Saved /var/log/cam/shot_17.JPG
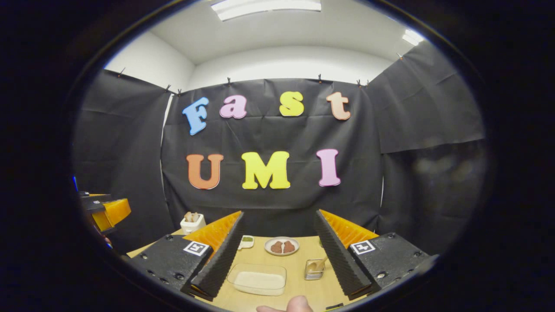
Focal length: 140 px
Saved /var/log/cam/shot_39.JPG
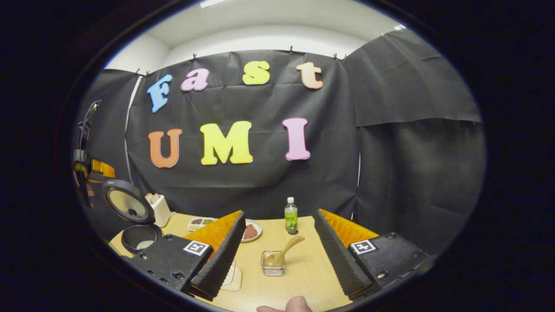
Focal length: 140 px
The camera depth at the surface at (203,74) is 77.3 cm.
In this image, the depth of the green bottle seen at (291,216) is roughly 58.6 cm.
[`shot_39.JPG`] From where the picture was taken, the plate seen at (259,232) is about 59.7 cm away.
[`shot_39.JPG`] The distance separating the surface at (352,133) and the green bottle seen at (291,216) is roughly 77.0 cm.
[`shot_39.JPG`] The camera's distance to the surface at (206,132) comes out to 82.6 cm.
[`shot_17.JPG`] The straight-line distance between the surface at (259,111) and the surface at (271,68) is 84.4 cm.
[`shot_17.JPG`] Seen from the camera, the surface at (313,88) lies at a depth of 110.4 cm.
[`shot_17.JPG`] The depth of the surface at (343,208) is 91.0 cm.
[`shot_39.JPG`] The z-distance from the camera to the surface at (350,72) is 84.4 cm.
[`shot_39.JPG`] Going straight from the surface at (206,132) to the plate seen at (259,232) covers 75.6 cm.
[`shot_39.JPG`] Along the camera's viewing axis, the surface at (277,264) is 30.7 cm out.
